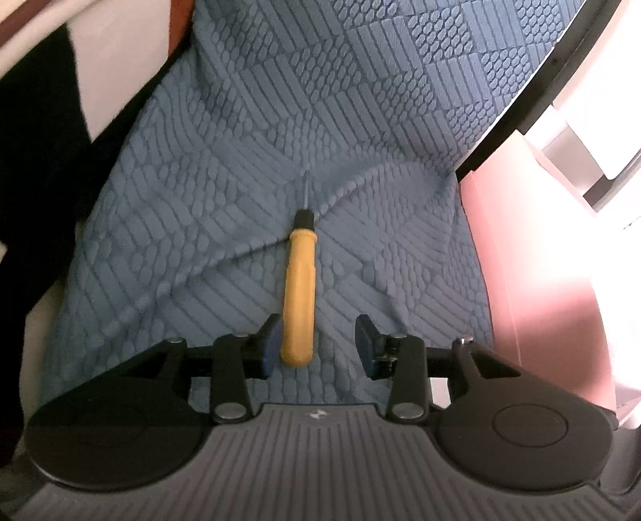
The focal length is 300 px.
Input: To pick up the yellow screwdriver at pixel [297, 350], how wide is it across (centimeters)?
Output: Around 2.0 centimeters
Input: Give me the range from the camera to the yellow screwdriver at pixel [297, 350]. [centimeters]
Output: Around 17.4 centimeters
